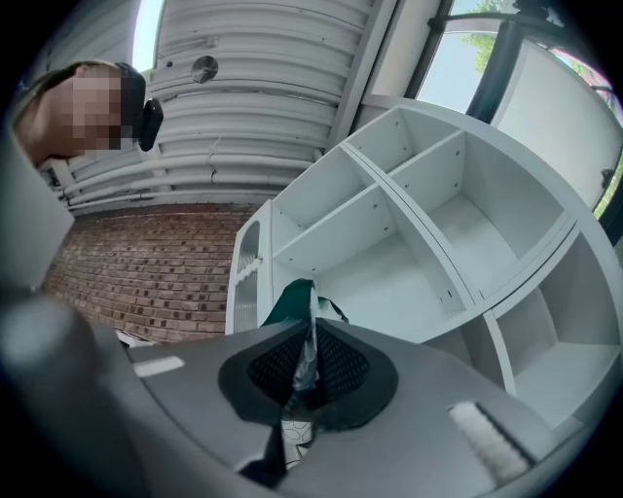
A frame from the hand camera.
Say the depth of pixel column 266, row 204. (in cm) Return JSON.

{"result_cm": 64.5}

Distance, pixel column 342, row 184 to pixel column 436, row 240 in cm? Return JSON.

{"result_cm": 51.6}

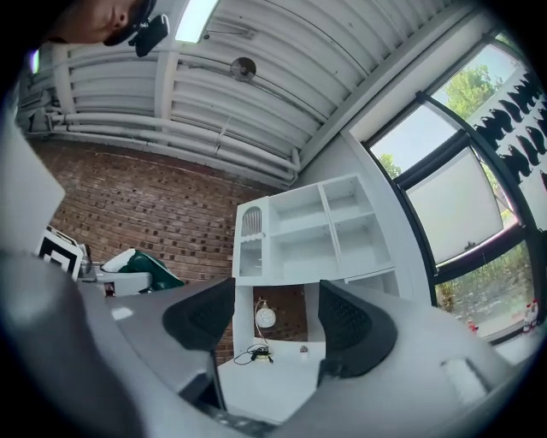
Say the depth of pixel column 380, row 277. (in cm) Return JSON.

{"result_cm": 64.5}

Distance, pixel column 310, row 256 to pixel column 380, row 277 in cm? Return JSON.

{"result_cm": 50.1}

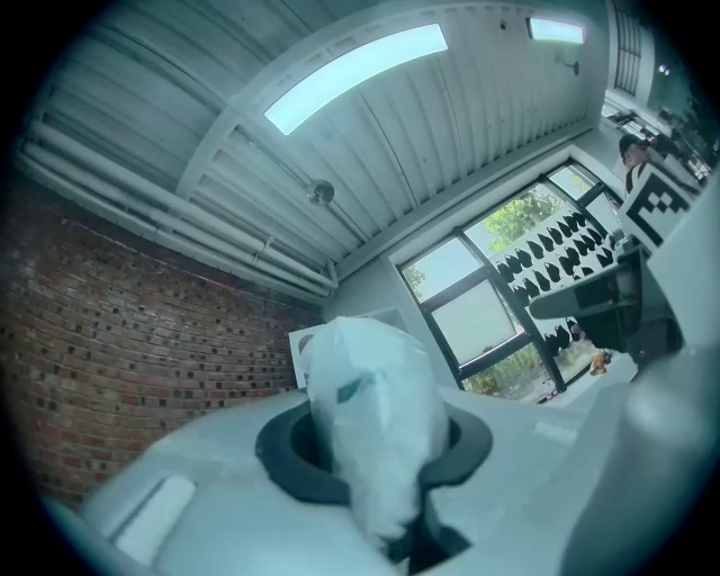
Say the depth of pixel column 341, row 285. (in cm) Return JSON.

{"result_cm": 224.3}

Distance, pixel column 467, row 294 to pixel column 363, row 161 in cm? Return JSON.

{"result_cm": 172.2}

